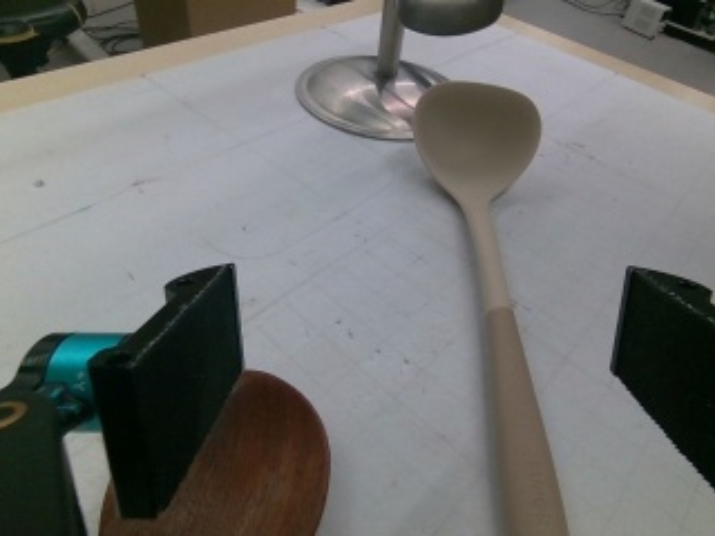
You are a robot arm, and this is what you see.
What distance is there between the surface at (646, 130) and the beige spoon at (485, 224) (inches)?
About 9.9 inches apart.

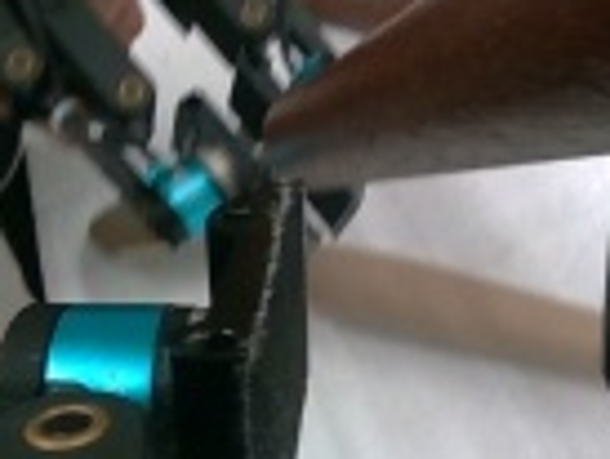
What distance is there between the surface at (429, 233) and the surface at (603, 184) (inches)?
About 2.2 inches apart.

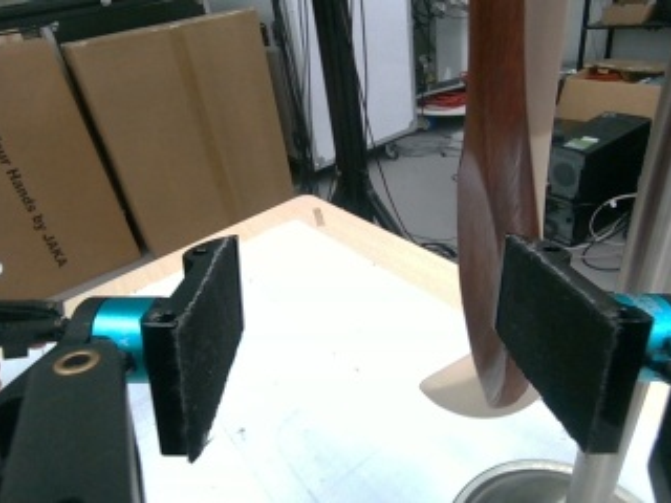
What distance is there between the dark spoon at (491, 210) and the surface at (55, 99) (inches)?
About 75.2 inches apart.

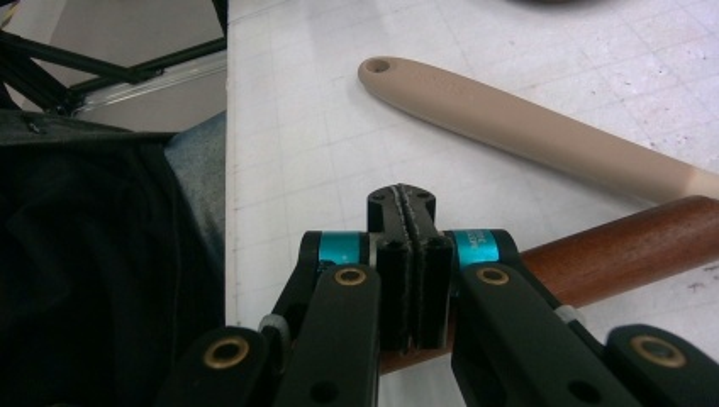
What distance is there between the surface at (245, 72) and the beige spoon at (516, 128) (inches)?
About 5.9 inches apart.

